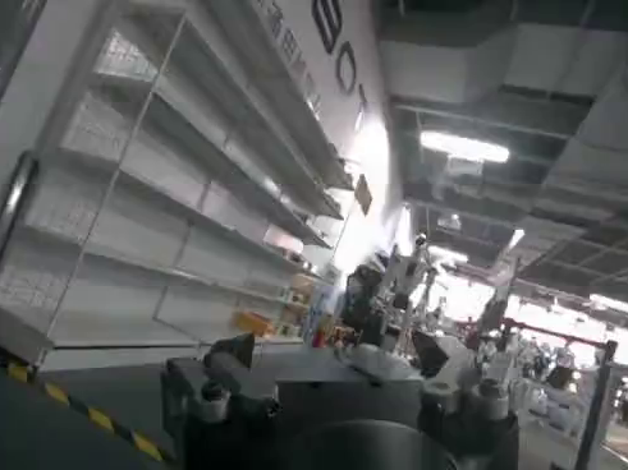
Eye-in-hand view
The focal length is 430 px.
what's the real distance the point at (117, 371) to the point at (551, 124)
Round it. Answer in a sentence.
A straight line from the point at (117, 371) to the point at (551, 124) would be 5.4 metres long.
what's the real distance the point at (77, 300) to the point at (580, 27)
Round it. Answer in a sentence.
A straight line from the point at (77, 300) to the point at (580, 27) would be 4.6 metres long.
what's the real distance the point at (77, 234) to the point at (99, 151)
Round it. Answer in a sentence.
A straight line from the point at (77, 234) to the point at (99, 151) would be 0.4 metres long.
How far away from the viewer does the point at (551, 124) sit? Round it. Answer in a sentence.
The camera sees the point at (551, 124) at a depth of 5.1 metres.
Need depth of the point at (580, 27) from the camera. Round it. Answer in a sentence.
From where the picture was taken, the point at (580, 27) is about 3.9 metres away.
